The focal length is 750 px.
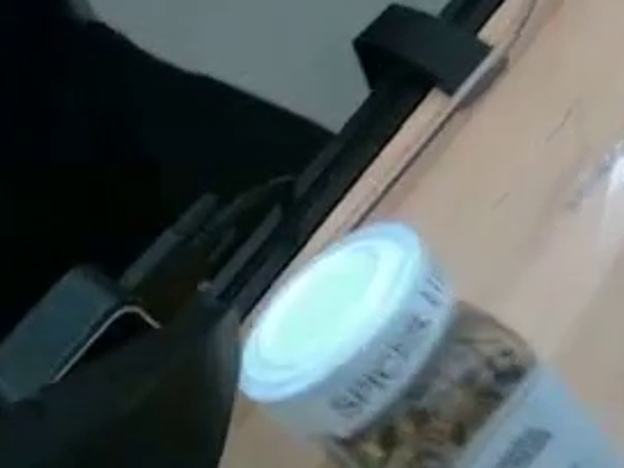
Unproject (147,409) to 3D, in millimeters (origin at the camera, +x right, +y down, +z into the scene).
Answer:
(-17, 18, 82)

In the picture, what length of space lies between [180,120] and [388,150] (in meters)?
0.36

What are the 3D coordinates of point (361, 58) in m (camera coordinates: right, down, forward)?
(0.021, -0.074, 0.316)

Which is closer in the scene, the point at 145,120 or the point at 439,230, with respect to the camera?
the point at 439,230

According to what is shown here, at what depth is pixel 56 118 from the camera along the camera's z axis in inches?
25.86

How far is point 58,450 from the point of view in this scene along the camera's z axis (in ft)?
0.23

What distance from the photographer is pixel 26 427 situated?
7.3 centimetres

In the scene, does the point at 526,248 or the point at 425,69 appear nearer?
the point at 526,248

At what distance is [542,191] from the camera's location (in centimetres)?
25.6

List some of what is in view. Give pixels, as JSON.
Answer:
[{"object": "white screw cap", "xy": [342, 322]}]

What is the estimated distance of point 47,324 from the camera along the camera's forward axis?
0.747 feet

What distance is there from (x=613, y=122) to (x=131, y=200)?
430 mm

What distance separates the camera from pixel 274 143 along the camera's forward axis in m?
0.58

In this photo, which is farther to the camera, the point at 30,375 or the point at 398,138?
the point at 398,138

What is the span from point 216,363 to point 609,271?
0.17 metres

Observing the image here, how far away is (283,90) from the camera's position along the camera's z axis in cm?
144.5

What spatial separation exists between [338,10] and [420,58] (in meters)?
1.28

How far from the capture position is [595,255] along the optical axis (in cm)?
23.8
